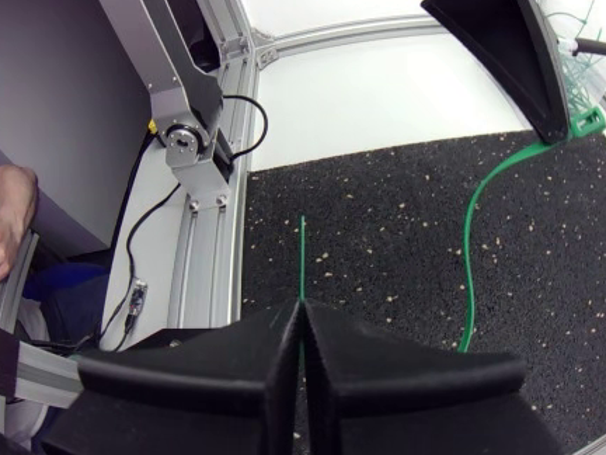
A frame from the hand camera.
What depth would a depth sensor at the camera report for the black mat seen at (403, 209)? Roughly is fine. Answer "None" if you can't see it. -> I'd say 35 centimetres.
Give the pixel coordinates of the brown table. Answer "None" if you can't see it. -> None
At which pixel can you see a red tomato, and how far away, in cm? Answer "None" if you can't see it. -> None
